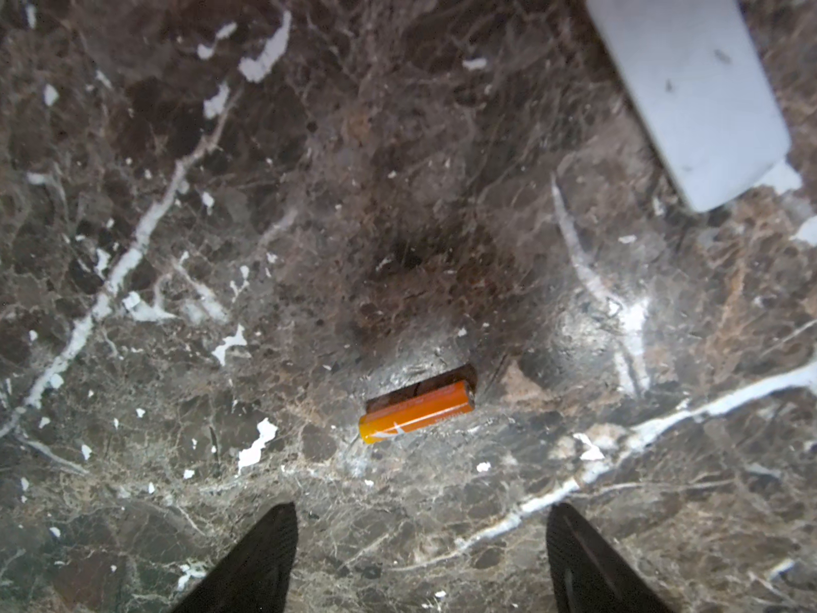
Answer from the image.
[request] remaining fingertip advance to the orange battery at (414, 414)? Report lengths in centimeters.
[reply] 3.1 centimeters.
